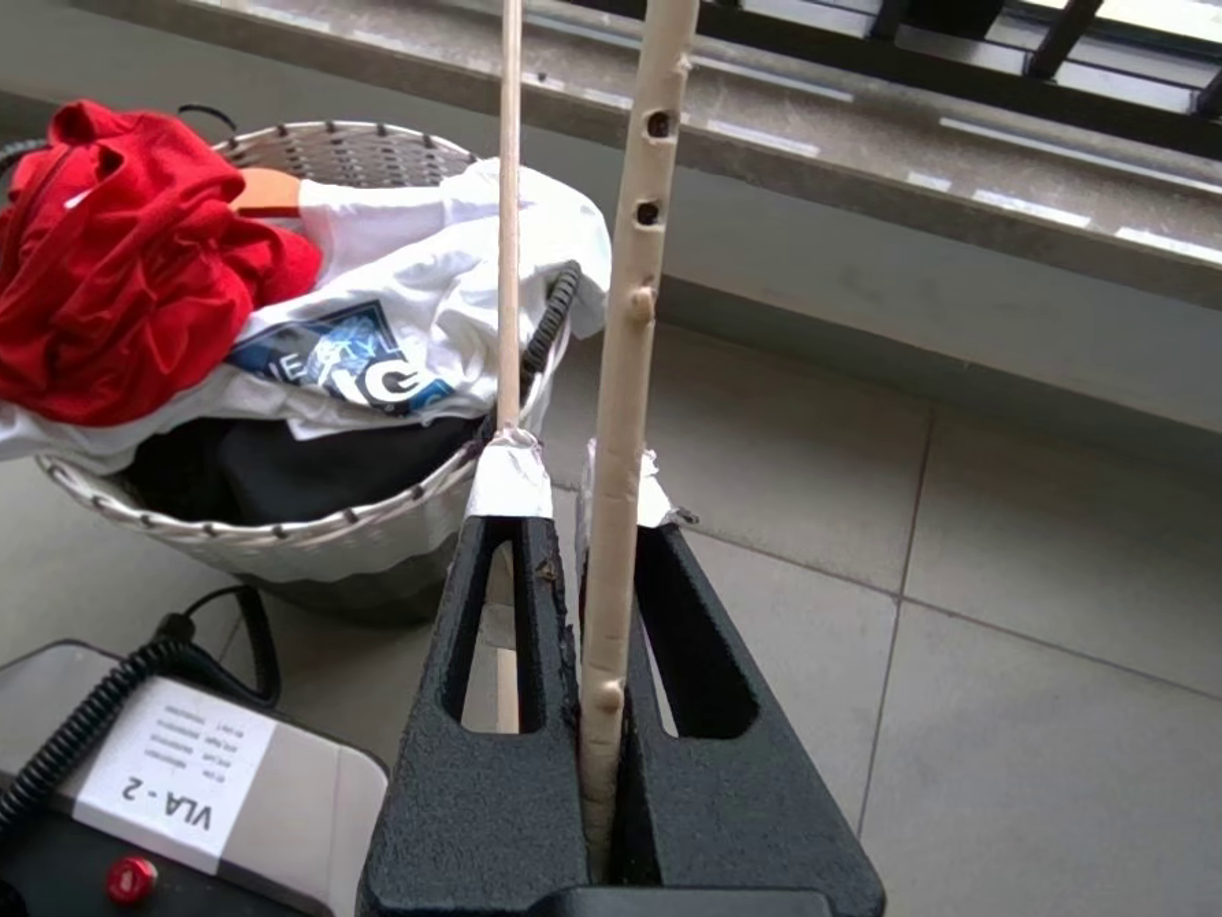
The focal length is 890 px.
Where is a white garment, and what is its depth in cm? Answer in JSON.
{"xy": [357, 357], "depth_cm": 58.9}
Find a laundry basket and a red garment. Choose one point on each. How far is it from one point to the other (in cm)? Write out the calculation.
Laundry basket: pixel (352, 563), depth: about 59.7 cm
Red garment: pixel (138, 271), depth: about 52.1 cm
Offset in the image plane: about 21.0 cm
Depth offset = 59.7 - 52.1 = 7.6 cm
Total distance = sqrt(offset in the image plane^2 + depth offset^2) = sqrt(21.0^2 + 7.6^2) = 22.3 cm
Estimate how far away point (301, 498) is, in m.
0.57
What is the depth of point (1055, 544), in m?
0.88
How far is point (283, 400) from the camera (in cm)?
58.1
